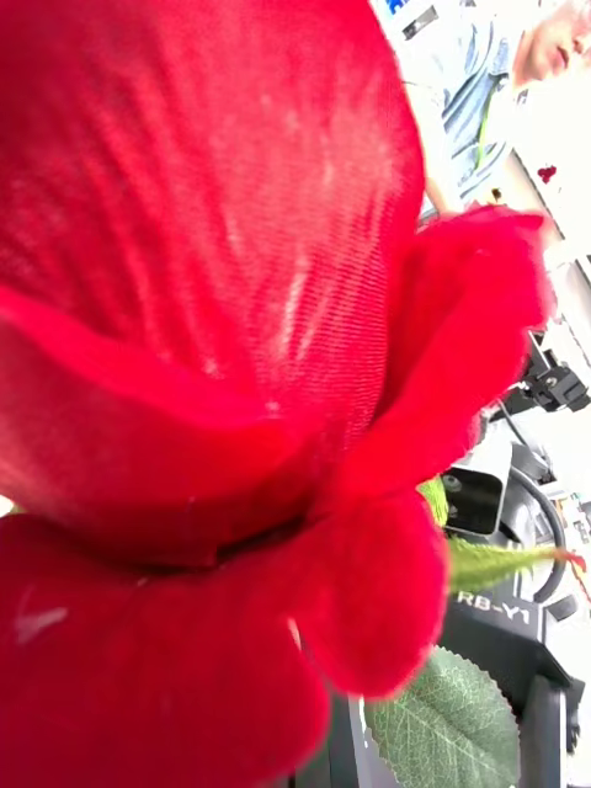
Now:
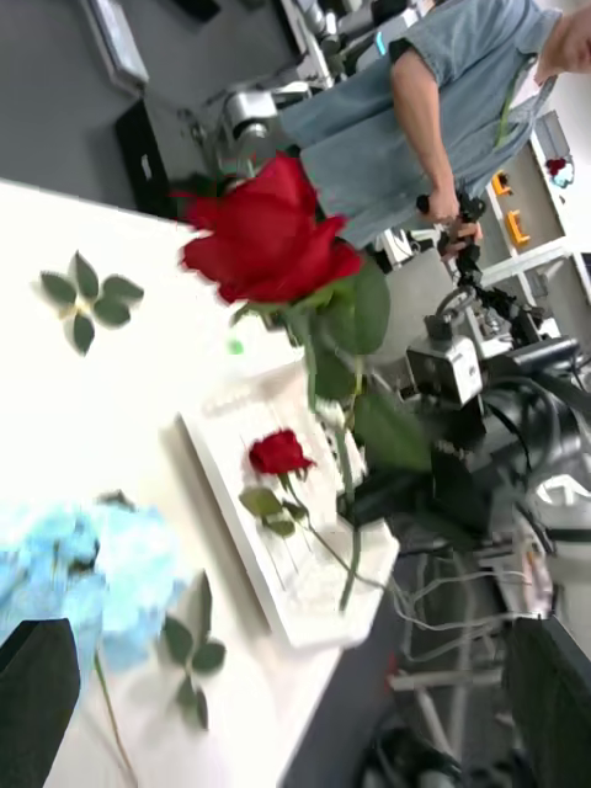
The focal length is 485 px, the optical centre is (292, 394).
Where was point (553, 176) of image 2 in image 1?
[546, 183]
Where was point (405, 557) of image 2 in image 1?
hidden
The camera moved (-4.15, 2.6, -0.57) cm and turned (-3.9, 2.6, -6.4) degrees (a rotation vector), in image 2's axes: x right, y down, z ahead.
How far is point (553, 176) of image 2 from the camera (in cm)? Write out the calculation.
In image 1: (546, 183)
Lens distortion: small
With the camera's turn undone = (546, 183) rotated by (3.9, -2.6, 6.4) degrees = (549, 177)
Parallax in x = 549 - 553 = -4 px, too small to triangulate
Estimated depth ≈ 392.8 cm
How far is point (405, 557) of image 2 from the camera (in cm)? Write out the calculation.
In image 1: hidden, so can't triangulate
Estimated depth ≈ 316.2 cm
